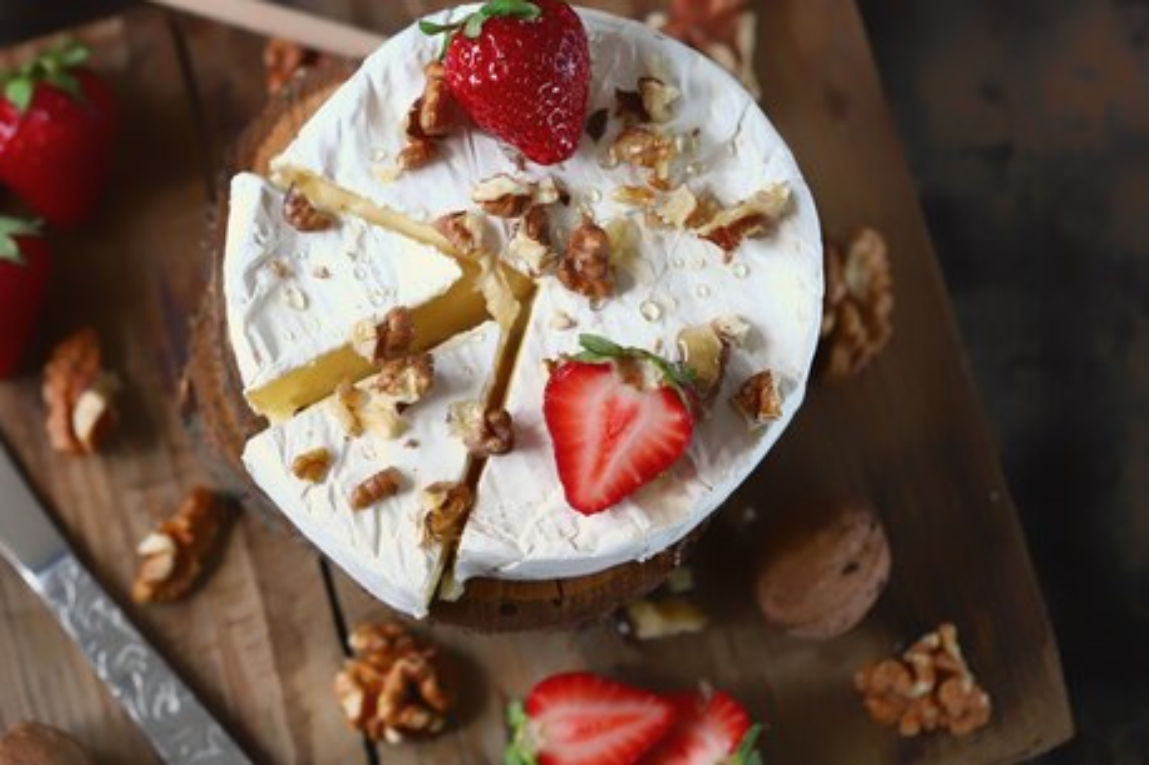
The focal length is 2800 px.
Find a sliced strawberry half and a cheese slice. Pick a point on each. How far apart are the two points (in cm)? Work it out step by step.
Sliced strawberry half: pixel (615, 422), depth ≈ 49.1 cm
Cheese slice: pixel (360, 457), depth ≈ 50.7 cm
Offset in the image plane ≈ 4.5 cm
Depth offset = 50.7 - 49.1 = 1.6 cm
Distance = sqrt(offset in the image plane^2 + depth offset^2) = sqrt(4.5^2 + 1.6^2) = 4.8 cm
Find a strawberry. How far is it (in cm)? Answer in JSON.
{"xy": [523, 68], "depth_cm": 49.4}
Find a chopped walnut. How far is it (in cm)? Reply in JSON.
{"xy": [856, 304], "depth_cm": 59.8}
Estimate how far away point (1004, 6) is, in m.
0.656
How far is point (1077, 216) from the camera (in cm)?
65.1
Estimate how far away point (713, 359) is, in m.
0.505
